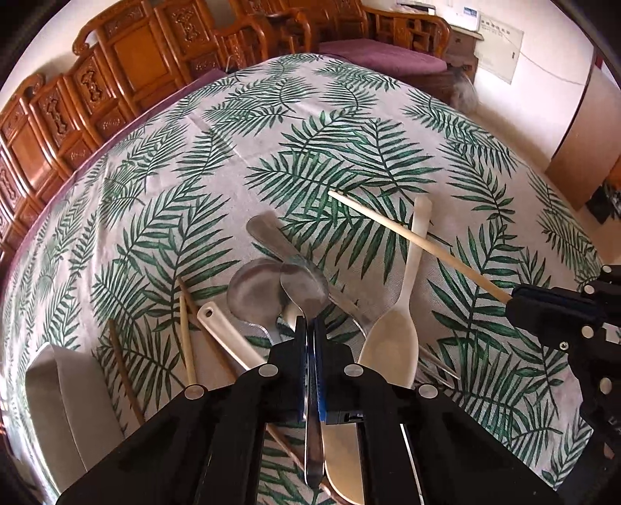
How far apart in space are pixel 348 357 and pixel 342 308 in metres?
0.056

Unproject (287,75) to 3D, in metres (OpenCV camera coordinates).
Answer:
(-0.040, -0.336, 0.327)

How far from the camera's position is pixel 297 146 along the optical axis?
0.217m

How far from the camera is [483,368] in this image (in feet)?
0.374

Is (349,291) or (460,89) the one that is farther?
(460,89)

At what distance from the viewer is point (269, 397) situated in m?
0.072

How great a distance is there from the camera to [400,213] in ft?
0.558

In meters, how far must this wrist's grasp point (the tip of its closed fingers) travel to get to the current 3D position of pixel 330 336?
0.017

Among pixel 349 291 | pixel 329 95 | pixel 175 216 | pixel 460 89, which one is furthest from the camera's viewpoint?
pixel 460 89

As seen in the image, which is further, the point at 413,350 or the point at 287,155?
the point at 287,155

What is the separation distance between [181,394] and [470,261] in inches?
7.36

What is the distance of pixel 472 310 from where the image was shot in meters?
0.132

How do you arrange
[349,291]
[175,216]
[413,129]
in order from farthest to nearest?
1. [413,129]
2. [175,216]
3. [349,291]

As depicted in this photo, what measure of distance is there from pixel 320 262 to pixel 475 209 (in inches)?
5.60

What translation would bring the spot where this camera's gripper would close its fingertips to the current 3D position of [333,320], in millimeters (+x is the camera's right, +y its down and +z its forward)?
(14, -1, 11)

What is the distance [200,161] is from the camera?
230 mm

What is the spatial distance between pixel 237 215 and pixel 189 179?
88mm

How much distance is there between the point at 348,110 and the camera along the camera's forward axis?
0.245 metres

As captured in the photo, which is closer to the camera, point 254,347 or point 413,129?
point 254,347

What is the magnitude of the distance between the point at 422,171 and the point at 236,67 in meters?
0.869

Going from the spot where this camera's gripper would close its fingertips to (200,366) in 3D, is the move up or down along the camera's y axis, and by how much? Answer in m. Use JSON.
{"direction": "down", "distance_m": 0.033}

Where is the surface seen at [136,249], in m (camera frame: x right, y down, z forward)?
(-0.167, -0.015, 0.186)

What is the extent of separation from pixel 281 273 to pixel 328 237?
0.042 m

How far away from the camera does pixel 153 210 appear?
0.677ft

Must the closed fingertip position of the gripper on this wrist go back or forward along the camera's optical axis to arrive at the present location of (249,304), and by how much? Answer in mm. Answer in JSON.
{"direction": "forward", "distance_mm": 19}

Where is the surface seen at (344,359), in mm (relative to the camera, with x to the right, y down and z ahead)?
(13, 37, 88)

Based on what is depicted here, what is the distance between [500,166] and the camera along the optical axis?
18.8 cm
